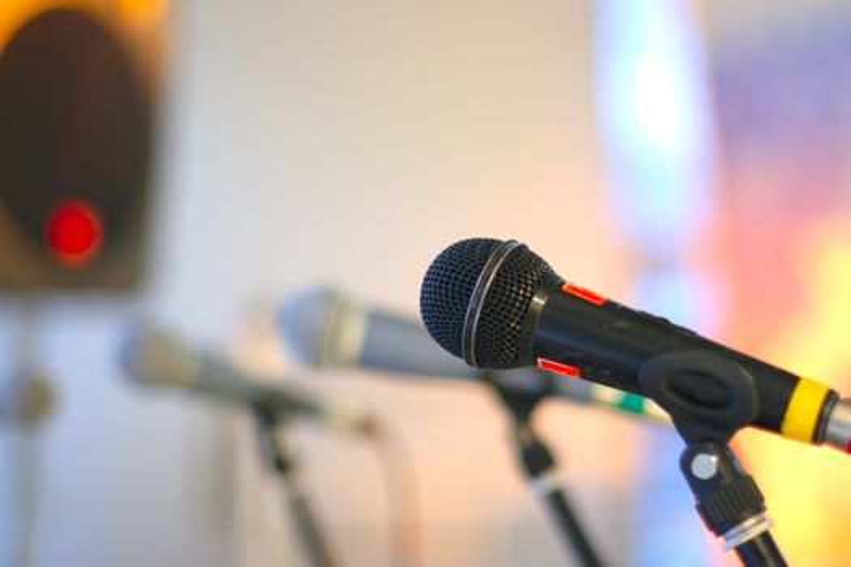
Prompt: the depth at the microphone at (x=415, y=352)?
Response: 0.697 metres

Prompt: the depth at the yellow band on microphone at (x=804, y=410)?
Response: 0.520 metres

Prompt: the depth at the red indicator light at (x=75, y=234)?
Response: 1.009 metres

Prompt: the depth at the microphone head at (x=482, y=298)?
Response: 0.532 metres

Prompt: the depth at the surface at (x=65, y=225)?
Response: 1.000 metres

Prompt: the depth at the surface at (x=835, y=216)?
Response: 1.043 metres

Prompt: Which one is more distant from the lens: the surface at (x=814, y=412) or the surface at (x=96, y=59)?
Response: The surface at (x=96, y=59)

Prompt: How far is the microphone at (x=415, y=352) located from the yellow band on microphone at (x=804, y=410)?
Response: 0.235 metres

